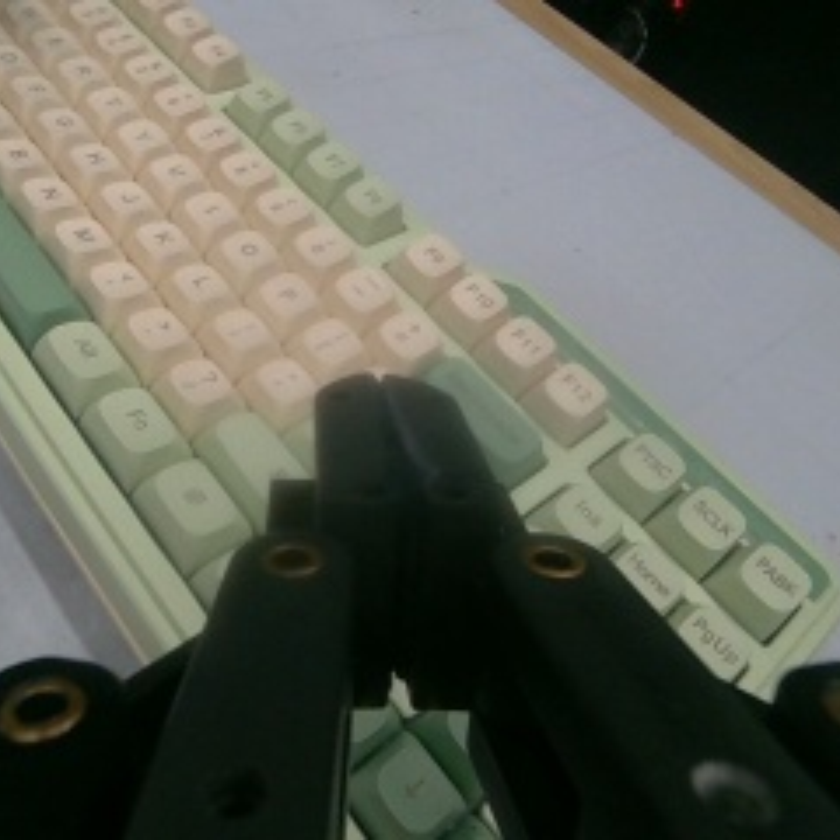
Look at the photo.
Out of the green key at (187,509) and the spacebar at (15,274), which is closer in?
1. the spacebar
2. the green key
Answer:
2
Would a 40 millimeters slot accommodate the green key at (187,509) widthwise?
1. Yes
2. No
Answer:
1
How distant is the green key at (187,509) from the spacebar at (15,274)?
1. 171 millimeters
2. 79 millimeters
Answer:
2
